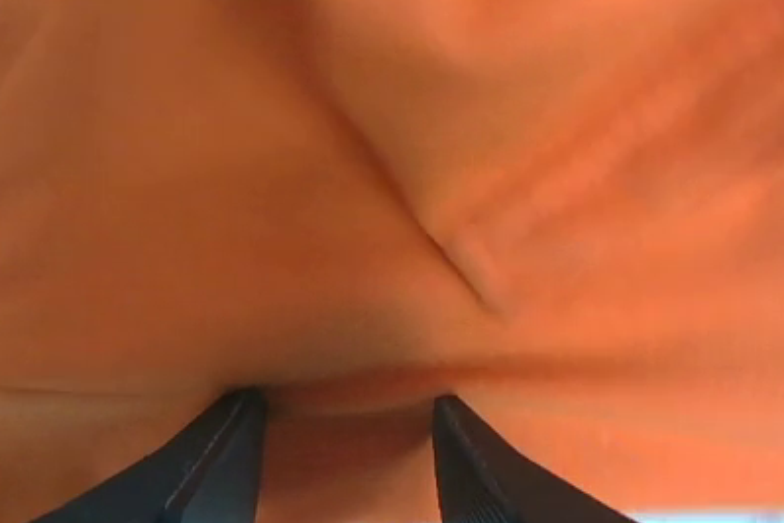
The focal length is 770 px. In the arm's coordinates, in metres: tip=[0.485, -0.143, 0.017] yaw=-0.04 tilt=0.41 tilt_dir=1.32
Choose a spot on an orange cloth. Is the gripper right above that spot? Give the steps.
Orange cloth: at (592, 136)
Going straight down, the gripper lands at: (340, 404)
Error right in the picture ≈ 0.040 m
Error up in the picture ≈ 0.053 m
Picture right, in the arm's axes = (cos(yaw), sin(yaw)) = (cos(-0.04), sin(-0.04)) = (0.999, -0.040)
Picture up, in the arm's axes = (-sin(yaw), cos(yaw)) = (0.040, 0.999)
Move = error right × picture right + error up × picture up = 0.040 × (0.999, -0.040) + 0.053 × (0.040, 0.999) = (0.042, 0.051) m
Goal = tip + move = (0.485, -0.143) + (0.042, 0.051) = (0.527, -0.092) m
Distance to move = √(0.042² + 0.051²) = 0.066 m
Lined up (within 0.02 m)? 0.066 ≥ 0.02, so no
